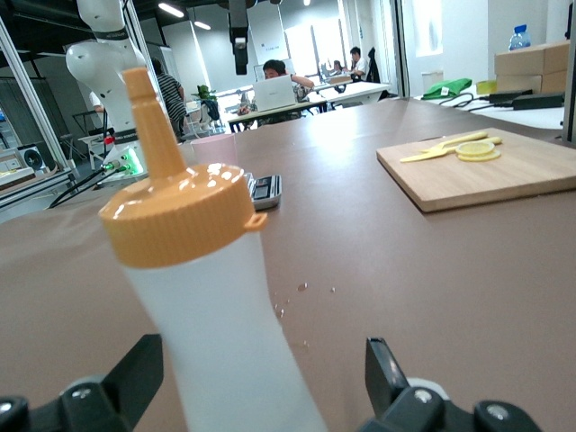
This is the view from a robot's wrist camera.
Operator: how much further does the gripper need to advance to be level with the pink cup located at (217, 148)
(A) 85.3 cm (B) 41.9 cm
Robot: B
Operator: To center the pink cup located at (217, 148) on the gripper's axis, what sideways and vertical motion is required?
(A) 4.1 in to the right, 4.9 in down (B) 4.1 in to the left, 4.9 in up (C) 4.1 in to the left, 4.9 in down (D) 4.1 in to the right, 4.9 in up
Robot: B
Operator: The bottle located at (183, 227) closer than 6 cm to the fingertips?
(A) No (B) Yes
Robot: A
